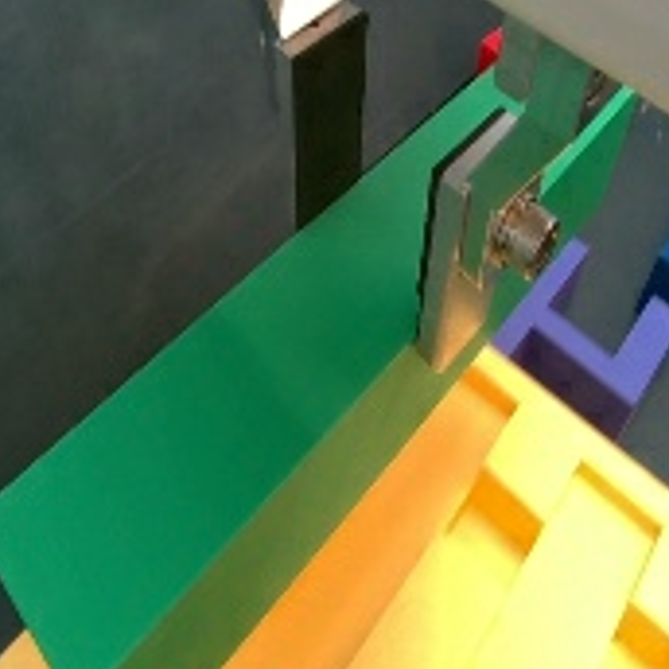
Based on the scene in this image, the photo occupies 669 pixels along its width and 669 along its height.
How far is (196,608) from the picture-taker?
0.368 feet

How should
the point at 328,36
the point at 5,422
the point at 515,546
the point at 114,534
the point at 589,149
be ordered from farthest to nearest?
the point at 5,422 > the point at 515,546 > the point at 589,149 > the point at 328,36 > the point at 114,534

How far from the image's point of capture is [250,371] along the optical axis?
0.132m

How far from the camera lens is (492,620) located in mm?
231

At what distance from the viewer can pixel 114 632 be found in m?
0.102

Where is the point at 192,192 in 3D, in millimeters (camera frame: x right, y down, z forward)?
(-84, -63, 366)

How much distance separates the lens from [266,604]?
13.6 centimetres

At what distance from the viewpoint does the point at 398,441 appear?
15.9 cm

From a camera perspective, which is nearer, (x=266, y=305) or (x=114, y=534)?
(x=114, y=534)

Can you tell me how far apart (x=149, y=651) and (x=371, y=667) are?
0.441 feet

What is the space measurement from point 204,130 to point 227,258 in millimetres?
59

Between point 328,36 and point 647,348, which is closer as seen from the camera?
point 328,36

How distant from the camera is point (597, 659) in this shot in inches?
9.21

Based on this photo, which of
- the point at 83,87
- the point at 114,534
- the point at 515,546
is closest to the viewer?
the point at 114,534

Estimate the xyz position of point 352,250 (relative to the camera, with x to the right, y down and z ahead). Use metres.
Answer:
(0.004, -0.015, 0.152)

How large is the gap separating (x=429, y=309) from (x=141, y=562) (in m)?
0.066

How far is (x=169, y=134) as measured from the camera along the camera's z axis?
1.177ft

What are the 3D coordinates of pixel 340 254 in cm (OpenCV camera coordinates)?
(0.1, -1.4, 15.1)

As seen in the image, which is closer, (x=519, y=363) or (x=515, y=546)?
(x=515, y=546)

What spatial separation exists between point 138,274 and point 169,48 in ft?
0.333

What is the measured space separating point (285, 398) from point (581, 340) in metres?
0.257

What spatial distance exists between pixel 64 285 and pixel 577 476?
26.6 cm

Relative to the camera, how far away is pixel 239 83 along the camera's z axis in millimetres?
387
